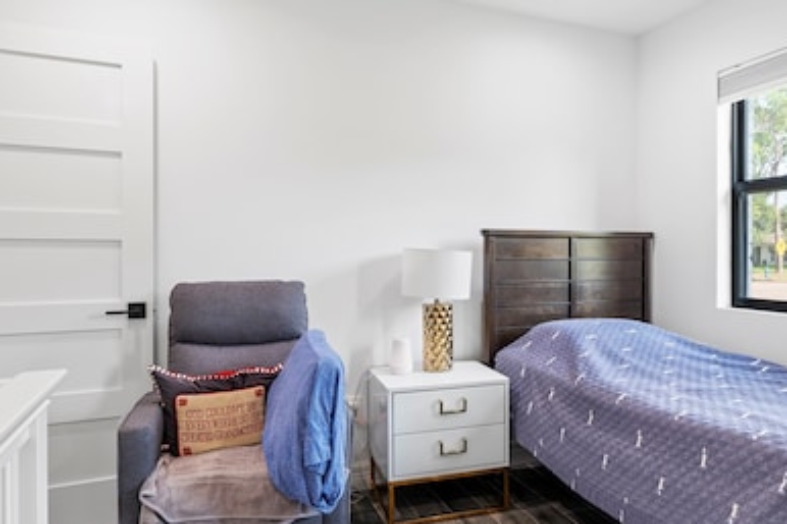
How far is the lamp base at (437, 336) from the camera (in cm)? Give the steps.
Edges: (437, 299), (437, 372)
True size ~ 35.7 cm
Size in pixels = 372 - 299 = 73 px
Focal length ~ 600 px
Distance = focal length * true size / size in pixels = 600 * 35.7 / 73 = 293.4 cm
